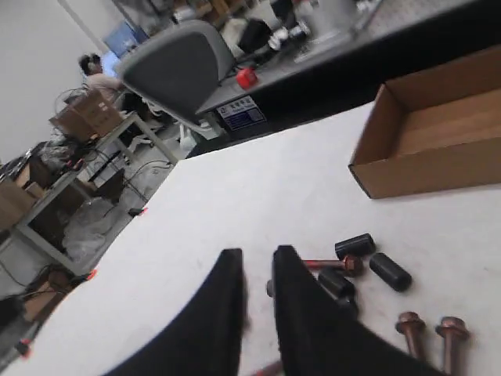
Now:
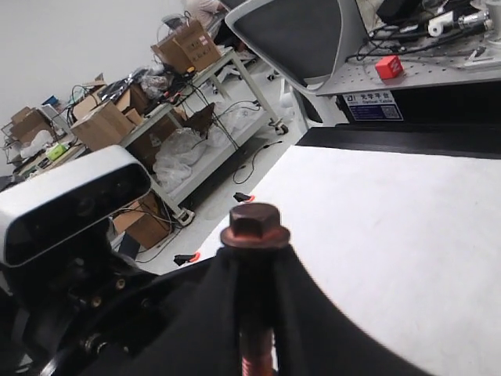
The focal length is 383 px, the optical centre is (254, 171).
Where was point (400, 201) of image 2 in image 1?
[259, 167]
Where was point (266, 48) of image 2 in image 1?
[159, 96]
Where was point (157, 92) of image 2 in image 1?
[59, 162]
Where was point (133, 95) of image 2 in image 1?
[33, 169]
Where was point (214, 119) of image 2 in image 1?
[125, 184]
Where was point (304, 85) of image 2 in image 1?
[197, 124]
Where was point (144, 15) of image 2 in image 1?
[42, 95]
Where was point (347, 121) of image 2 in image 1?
[225, 133]
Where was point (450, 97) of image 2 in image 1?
[291, 89]
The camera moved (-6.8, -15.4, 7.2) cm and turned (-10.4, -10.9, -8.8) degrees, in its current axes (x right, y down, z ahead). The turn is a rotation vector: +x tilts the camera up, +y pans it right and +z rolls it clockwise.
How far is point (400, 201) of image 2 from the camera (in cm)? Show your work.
Match in image 1: (259, 167)
Lens distortion: small
With the camera's turn undone = (259, 167) rotated by (10.4, 10.9, 8.8) degrees = (340, 102)
Shift in y = 102 - 201 = -99 px
Pixels from centre = 102 - 171 = -69 px
Depth = (focal length · move down - pixels from centre · move ahead) / shift = (383 · (-15.4) - (-69) · 7.2) / (-99) = (-5898.2 - (-496.8)) / (-99) = -5401.4 / (-99) = 54.6 cm
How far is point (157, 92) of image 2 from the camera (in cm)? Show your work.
Match in image 1: (59, 162)
Lens distortion: small
With the camera's turn undone = (59, 162) rotated by (10.4, 10.9, 8.8) degrees = (148, 71)
Shift in y = 71 - 92 = -21 px
Pixels from centre = 71 - 171 = -100 px
Depth = (focal length · move down - pixels from centre · move ahead) / shift = (383 · (-15.4) - (-100) · 7.2) / (-21) = (-5898.2 - (-720)) / (-21) = -5178.2 / (-21) = 246.6 cm
